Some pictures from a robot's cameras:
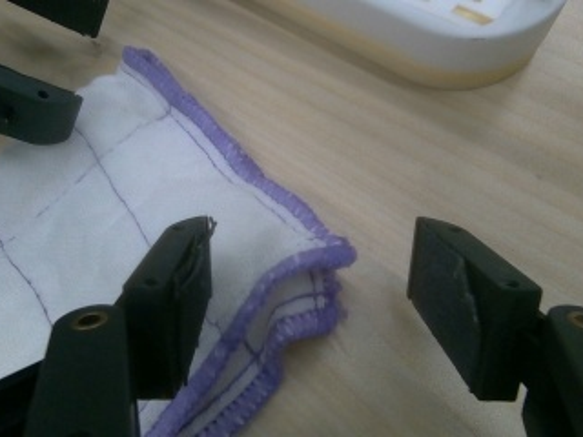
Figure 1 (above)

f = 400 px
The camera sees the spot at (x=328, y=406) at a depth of 11.4 centimetres.
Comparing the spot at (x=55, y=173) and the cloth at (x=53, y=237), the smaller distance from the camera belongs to the cloth at (x=53, y=237).
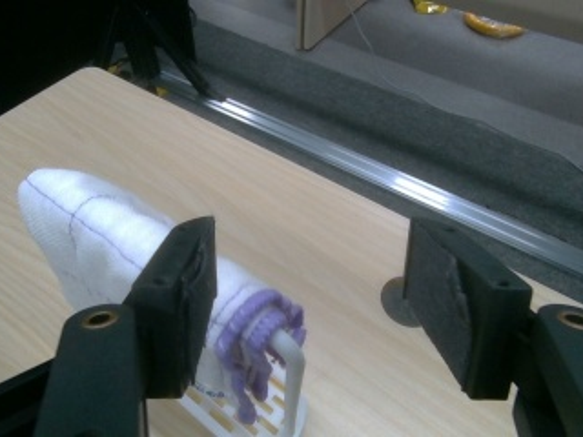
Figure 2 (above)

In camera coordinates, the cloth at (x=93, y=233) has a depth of 16.3 centimetres.
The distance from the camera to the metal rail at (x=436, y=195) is 123.4 centimetres.
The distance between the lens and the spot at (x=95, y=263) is 16.7 centimetres.
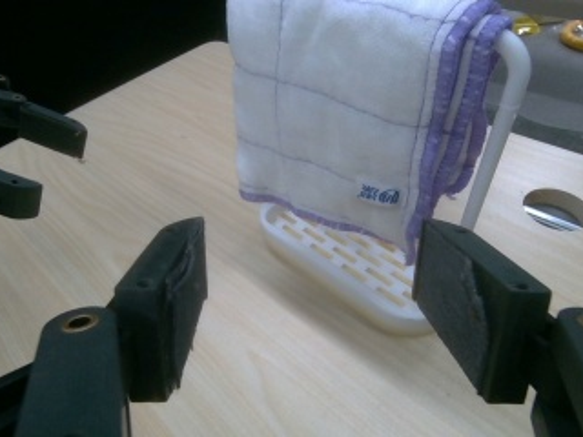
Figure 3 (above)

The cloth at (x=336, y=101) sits 19.7 centimetres from the camera.
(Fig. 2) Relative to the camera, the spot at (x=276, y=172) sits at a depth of 45.1 centimetres.
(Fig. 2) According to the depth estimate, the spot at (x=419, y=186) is 125.5 centimetres from the camera.
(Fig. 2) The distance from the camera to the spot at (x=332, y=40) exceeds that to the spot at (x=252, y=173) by 129.2 centimetres.
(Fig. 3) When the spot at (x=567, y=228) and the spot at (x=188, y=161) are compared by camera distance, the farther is the spot at (x=188, y=161).
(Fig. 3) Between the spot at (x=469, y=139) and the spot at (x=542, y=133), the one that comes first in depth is the spot at (x=469, y=139).
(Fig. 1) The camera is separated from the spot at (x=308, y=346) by 12.1 centimetres.
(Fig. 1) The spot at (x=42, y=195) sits 14.5 centimetres from the camera.
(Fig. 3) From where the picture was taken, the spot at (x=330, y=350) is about 26.9 centimetres away.
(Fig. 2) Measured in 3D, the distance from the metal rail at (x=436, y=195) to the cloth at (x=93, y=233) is 119.5 centimetres.
